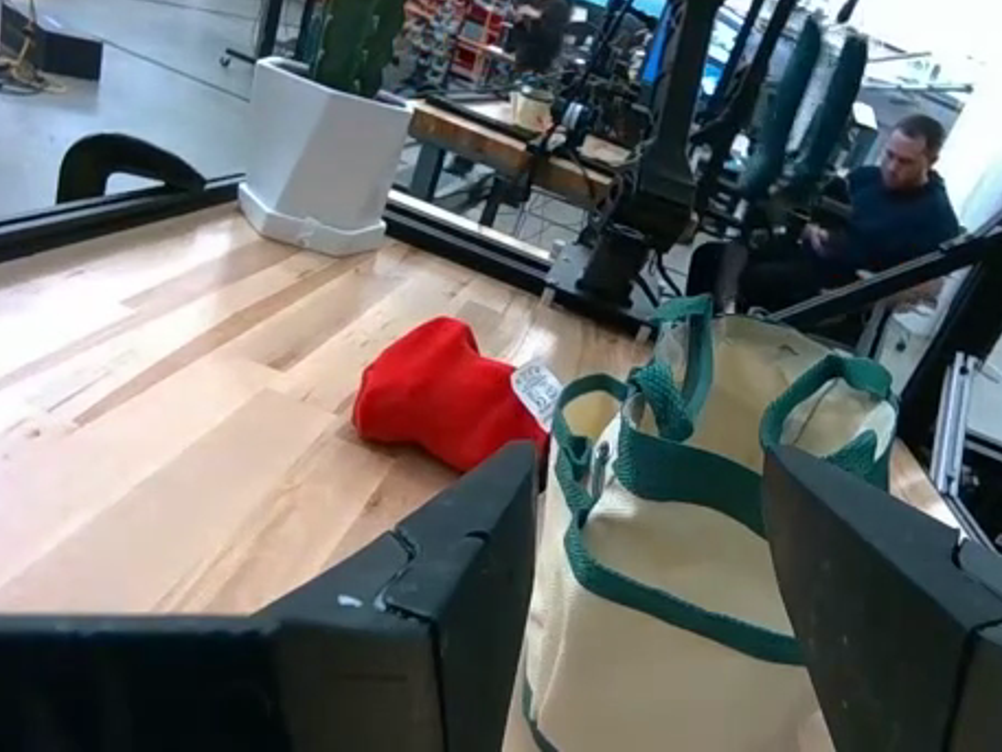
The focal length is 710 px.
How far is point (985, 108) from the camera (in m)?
3.579
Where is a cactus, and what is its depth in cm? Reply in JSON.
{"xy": [356, 25], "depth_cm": 59.0}
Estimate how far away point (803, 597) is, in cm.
9.1
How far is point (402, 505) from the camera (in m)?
0.374
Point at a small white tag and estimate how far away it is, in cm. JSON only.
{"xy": [536, 386], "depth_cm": 39.0}
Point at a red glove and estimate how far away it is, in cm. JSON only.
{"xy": [439, 402], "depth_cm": 39.6}
